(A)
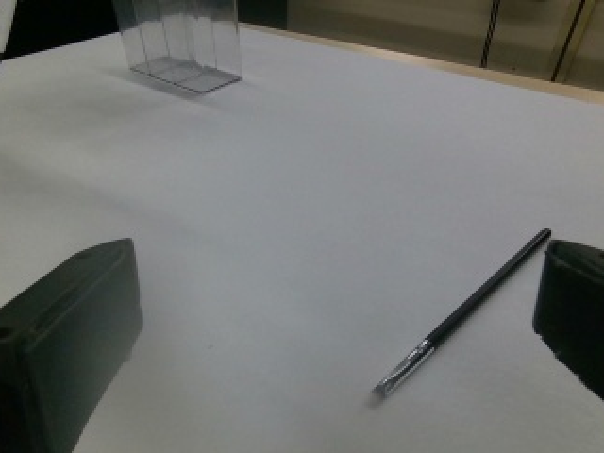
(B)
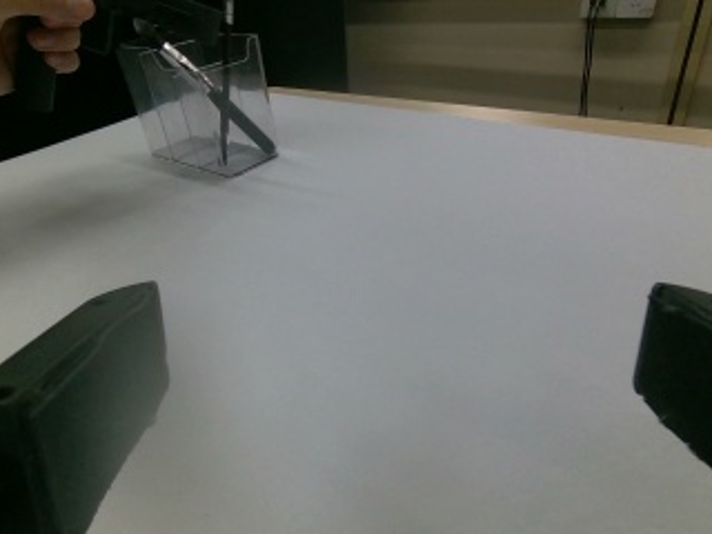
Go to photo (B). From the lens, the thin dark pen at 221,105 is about 15 inches away.
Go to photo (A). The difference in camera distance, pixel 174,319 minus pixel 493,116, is -7 inches.
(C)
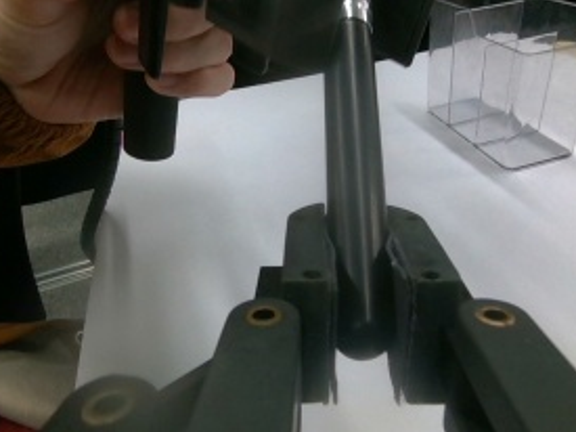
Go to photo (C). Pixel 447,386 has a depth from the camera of 3 inches.
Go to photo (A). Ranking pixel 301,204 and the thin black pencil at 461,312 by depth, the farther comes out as pixel 301,204.
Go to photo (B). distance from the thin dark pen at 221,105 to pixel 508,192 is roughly 9 inches
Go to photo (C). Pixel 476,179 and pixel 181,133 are 11 inches apart.
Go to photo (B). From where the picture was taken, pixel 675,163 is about 13 inches away.
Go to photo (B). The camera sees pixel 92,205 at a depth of 15 inches.
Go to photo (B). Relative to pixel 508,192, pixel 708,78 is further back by 34 inches.
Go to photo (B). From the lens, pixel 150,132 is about 17 inches away.
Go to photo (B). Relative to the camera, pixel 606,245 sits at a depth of 10 inches.
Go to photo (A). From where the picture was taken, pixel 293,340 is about 7 inches away.
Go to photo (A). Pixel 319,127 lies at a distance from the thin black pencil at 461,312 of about 8 inches.
